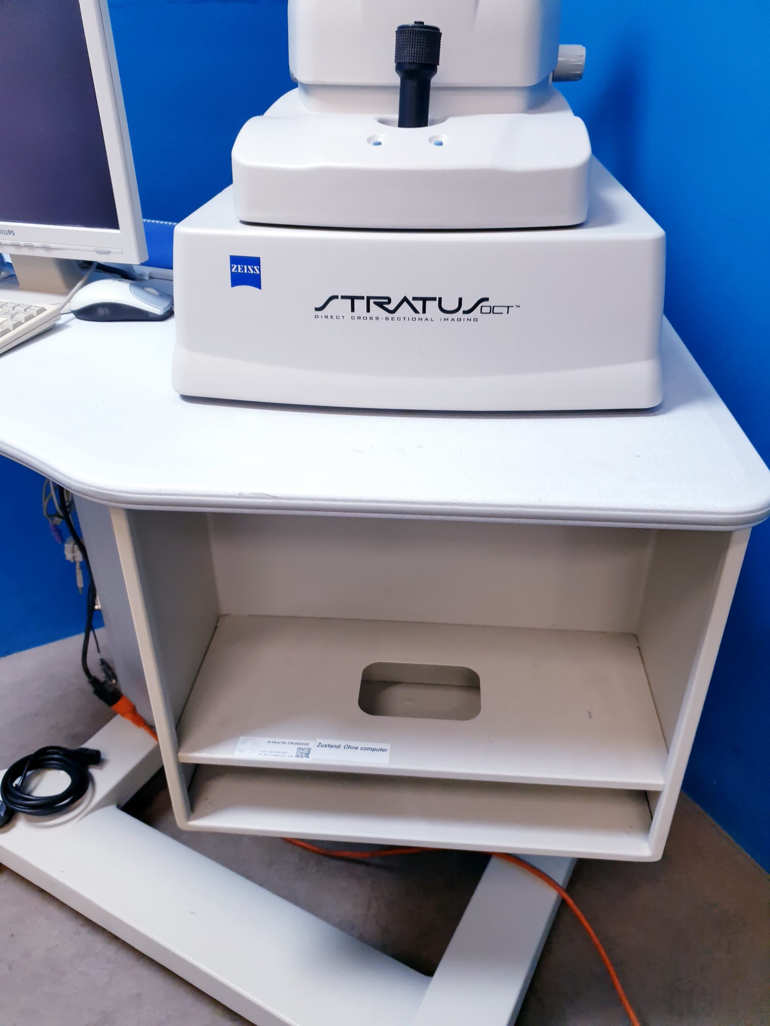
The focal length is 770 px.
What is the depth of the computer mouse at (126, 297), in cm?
96.6
